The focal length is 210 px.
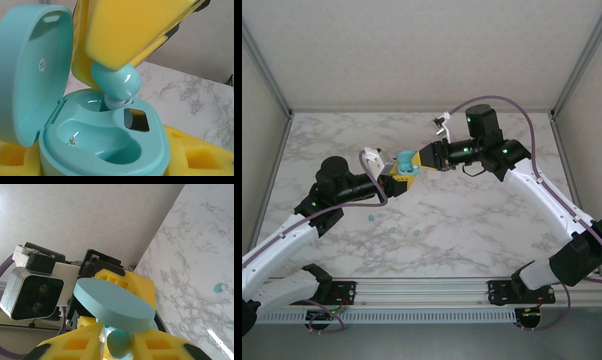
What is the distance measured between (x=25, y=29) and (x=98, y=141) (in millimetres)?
40

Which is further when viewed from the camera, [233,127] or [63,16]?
[233,127]

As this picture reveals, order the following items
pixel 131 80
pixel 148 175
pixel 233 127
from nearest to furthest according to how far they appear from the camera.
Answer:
pixel 148 175 < pixel 131 80 < pixel 233 127

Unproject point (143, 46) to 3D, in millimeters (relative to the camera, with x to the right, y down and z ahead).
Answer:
(9, -14, 70)

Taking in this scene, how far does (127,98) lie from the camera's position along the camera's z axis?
8.0 centimetres

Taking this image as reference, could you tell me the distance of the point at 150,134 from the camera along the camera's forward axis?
68mm

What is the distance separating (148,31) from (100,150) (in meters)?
0.040

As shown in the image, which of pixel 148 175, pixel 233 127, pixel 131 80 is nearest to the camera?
pixel 148 175

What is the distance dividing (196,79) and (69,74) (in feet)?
1.290

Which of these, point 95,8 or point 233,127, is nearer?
point 95,8

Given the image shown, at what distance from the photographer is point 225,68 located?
2.363 ft

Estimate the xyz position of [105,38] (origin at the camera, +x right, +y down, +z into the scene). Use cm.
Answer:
(-0.4, -1.6, 6.9)

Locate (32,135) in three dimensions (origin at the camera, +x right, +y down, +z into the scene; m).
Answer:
(-0.025, 0.014, 0.062)

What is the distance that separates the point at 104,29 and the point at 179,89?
0.595 meters

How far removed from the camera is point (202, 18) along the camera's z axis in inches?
25.72

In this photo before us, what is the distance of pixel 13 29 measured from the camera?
0.154ft

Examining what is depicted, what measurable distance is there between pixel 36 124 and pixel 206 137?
1.653 feet

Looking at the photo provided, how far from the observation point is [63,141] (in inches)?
2.48

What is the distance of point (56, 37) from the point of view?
0.276 ft

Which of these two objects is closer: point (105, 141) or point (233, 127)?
point (105, 141)

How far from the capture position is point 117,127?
0.225 feet

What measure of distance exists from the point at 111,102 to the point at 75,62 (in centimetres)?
2.4

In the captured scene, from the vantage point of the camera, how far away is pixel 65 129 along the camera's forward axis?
0.067m
